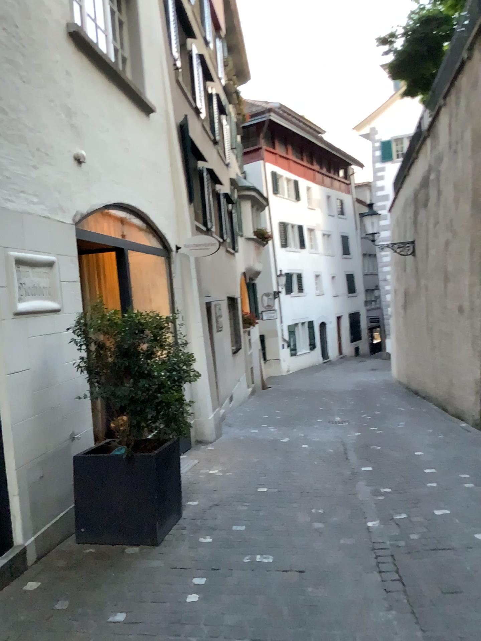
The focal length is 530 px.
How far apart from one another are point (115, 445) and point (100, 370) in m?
0.55

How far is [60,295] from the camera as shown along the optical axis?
395 centimetres

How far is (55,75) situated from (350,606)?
4.12 meters

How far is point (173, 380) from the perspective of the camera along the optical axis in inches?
153

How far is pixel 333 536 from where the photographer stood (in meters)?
3.58

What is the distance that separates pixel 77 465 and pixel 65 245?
64.5 inches

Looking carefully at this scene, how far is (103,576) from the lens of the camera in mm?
3131

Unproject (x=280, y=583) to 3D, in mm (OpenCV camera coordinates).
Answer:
(227, 1491, 2936)

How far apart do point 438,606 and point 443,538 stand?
32.9 inches

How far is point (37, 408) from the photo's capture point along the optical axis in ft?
11.7

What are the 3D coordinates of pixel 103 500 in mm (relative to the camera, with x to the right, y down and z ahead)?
(-944, 1294, 3672)

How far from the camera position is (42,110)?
3.84m

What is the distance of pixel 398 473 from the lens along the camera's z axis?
4.86 m

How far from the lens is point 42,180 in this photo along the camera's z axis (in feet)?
12.4

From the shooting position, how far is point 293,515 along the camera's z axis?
4008 millimetres

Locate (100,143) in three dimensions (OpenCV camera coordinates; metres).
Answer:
(-1.28, -1.57, 4.88)

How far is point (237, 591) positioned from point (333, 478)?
2.22m

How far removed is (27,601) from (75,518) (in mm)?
895
